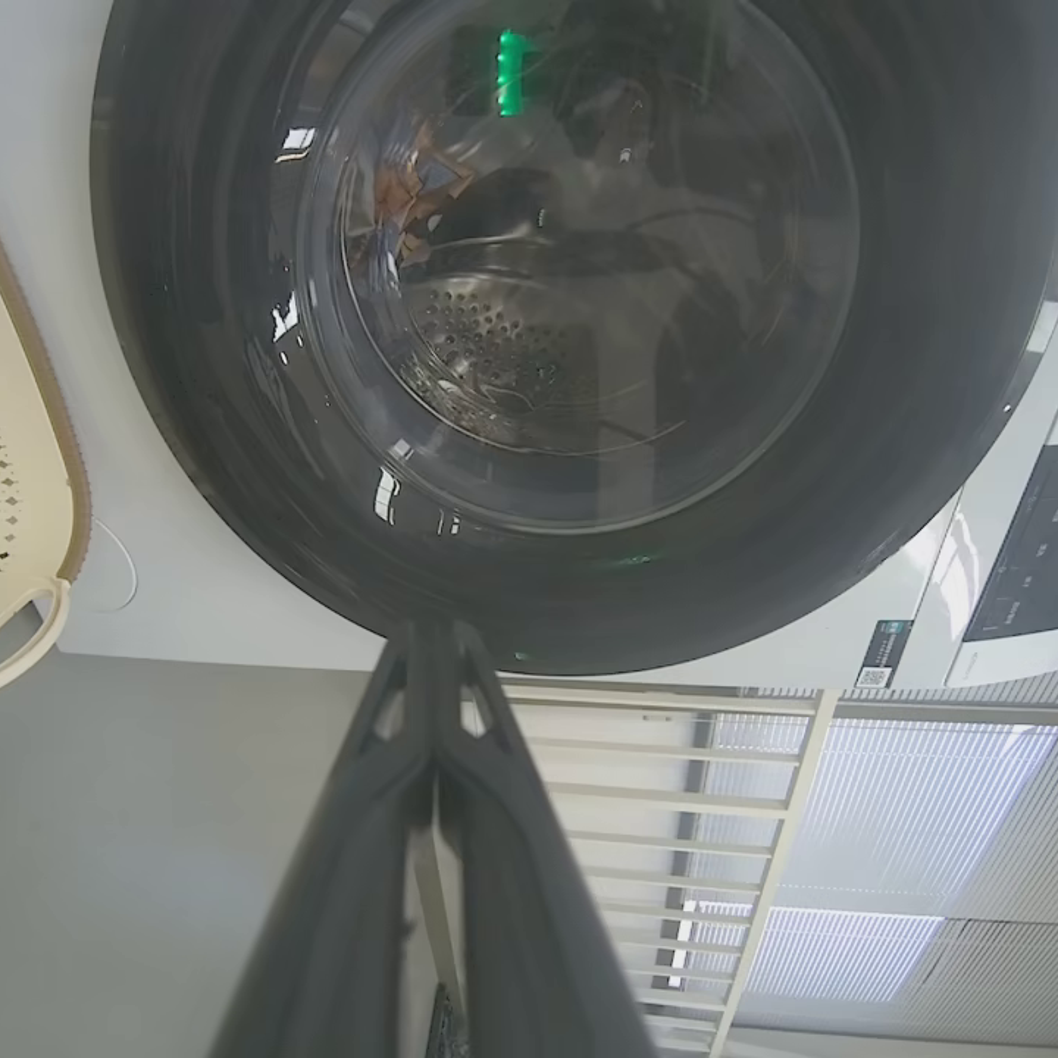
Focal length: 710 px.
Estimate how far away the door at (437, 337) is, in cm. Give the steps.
Physical span ~ 45.2 cm
Edges: (118, 337), (1024, 337)
Span in the image = 1024 - 118 = 906 px
Distance from the camera = focal length * physical span / span in the image = 710 * 45.2 / 906 = 35.4 cm
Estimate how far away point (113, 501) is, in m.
0.506
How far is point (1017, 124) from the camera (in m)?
0.281
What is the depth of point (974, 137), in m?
0.293
